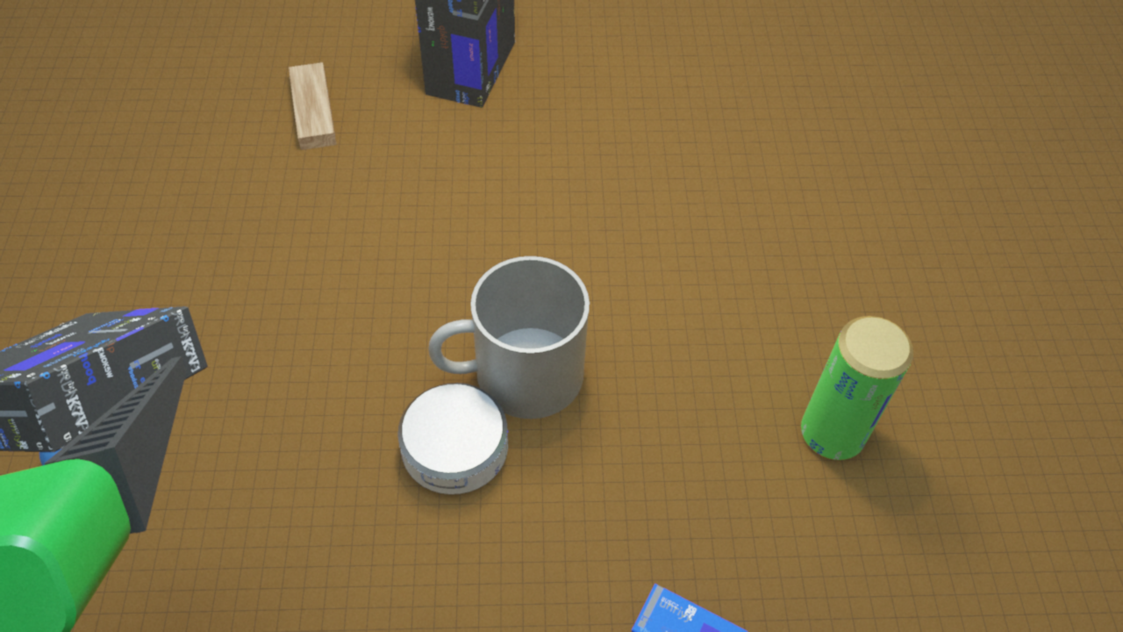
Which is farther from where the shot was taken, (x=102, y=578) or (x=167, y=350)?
(x=167, y=350)

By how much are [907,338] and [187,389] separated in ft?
1.877

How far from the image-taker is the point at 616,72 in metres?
1.080

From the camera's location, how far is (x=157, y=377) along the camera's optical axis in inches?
14.98

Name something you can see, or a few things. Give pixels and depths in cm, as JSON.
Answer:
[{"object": "box", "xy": [86, 372], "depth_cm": 39.9}, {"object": "can", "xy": [453, 438], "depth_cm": 78.8}]

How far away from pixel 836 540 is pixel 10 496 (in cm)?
64.1

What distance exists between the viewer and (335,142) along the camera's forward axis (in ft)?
3.305

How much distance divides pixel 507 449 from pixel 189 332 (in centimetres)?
40.3

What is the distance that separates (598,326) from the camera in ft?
2.931

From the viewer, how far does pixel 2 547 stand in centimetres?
24.0

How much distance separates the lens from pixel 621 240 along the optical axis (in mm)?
949

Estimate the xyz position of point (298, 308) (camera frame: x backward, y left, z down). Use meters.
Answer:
(-0.897, 0.231, -0.007)

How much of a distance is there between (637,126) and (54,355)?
0.717 metres

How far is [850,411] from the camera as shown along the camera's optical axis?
757 mm

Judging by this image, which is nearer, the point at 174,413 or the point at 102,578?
the point at 102,578

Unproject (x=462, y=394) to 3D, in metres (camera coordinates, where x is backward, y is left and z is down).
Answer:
(-0.810, 0.078, 0.062)

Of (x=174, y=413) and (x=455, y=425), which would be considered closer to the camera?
(x=174, y=413)

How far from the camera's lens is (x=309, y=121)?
100.4 centimetres
